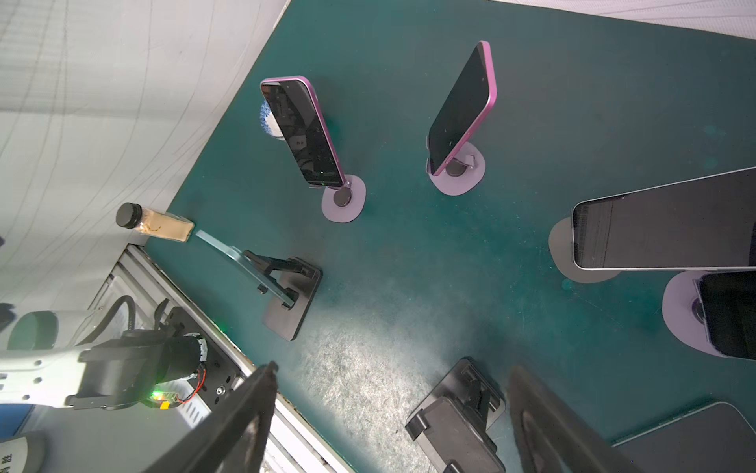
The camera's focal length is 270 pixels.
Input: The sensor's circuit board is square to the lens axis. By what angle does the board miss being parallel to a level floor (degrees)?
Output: Around 24 degrees
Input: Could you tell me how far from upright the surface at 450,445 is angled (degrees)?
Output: Around 53 degrees
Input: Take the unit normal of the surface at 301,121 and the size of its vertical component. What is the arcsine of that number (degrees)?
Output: Around 28 degrees
